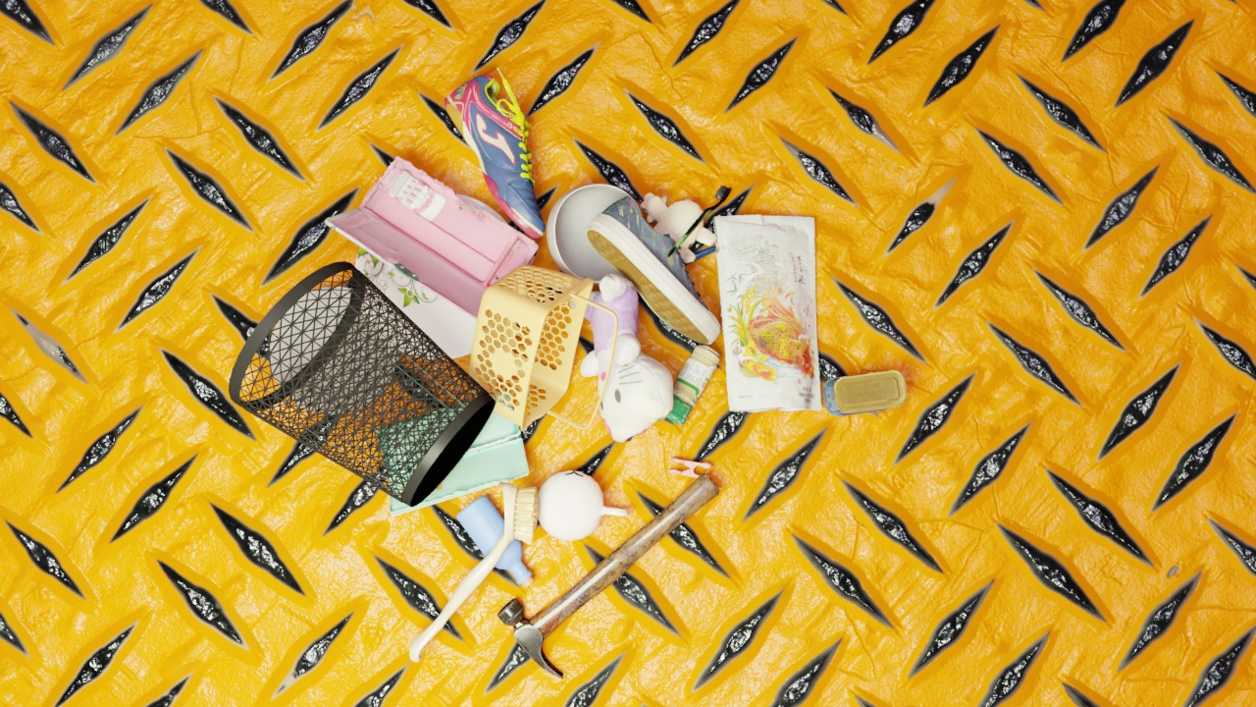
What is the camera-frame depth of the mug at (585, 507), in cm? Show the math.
Edges: (538, 511), (628, 511)
Actual size parallel to the image plane ≈ 11.8 cm
Size in the image = 628 - 538 = 90 px
Focal length ≈ 900 px
Depth = focal length × actual size / size in the image = 900 × 11.8 / 90 = 118.0 cm
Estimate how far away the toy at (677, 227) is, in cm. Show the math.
Edges: (642, 201), (696, 258)
Actual size parallel to the image plane ≈ 10.6 cm
Size in the image = √((696 - 642)² + (258 - 201)²) = 79 px
Depth = focal length × actual size / size in the image = 900 × 10.6 / 79 = 120.8 cm
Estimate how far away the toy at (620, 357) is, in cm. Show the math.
Edges: (592, 292), (648, 428)
Actual size parallel to the image plane ≈ 19.2 cm
Size in the image = √((648 - 592)² + (428 - 292)²) = 147 px
Depth = focal length × actual size / size in the image = 900 × 19.2 / 147 = 117.6 cm
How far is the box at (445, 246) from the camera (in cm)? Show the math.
Edges: (327, 222), (537, 247)
Actual size parallel to the image plane ≈ 27.7 cm
Size in the image = √((537 - 327)² + (247 - 222)²) = 211 px
Depth = focal length × actual size / size in the image = 900 × 27.7 / 211 = 118.2 cm
